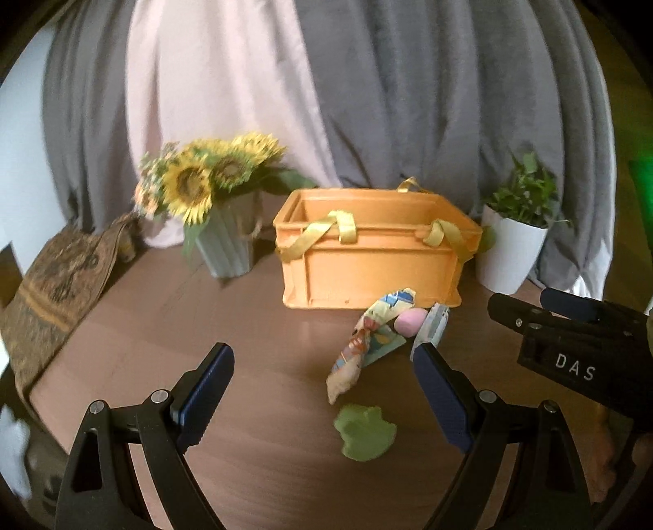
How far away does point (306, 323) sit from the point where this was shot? 0.365m from the camera.
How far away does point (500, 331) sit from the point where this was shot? 0.322m from the camera.
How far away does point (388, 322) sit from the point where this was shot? 0.347m from the camera.
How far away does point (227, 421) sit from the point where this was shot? 0.231m from the camera.
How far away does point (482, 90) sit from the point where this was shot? 0.338m from the camera.
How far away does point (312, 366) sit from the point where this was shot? 0.298m from the camera.
